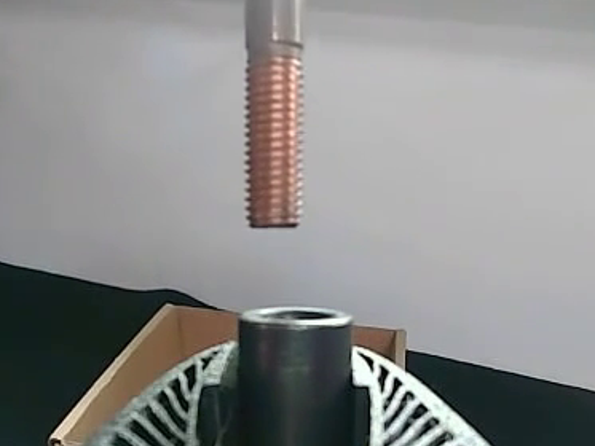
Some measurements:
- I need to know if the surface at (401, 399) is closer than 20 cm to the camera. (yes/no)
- yes
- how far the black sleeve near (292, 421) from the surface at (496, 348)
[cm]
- approximately 39.8 cm
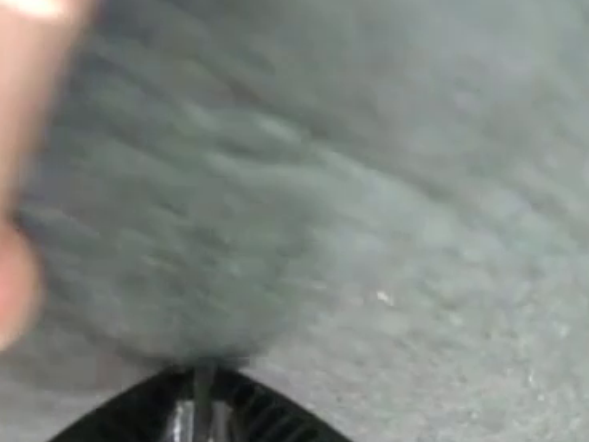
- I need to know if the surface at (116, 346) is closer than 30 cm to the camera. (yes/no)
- yes
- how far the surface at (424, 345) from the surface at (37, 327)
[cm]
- approximately 6.5 cm
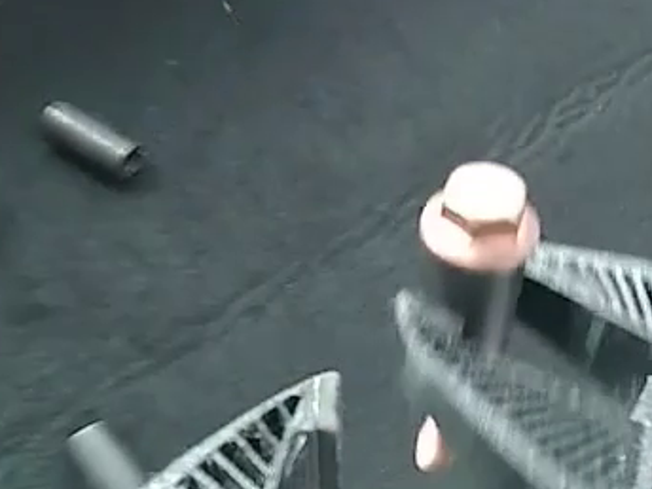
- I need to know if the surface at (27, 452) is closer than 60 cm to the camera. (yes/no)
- yes
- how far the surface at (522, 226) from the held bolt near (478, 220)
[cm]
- approximately 1.0 cm
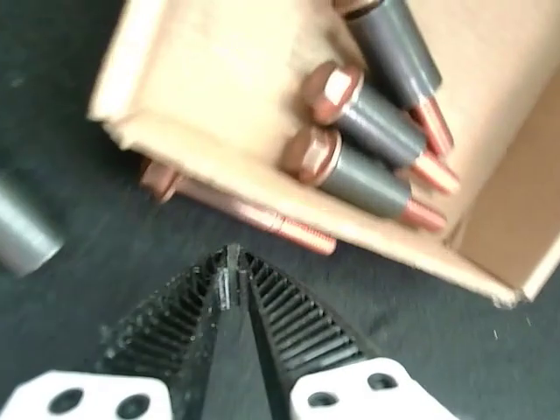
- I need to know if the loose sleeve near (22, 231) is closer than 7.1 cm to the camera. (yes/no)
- no
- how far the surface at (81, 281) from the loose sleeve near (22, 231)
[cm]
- approximately 3.0 cm
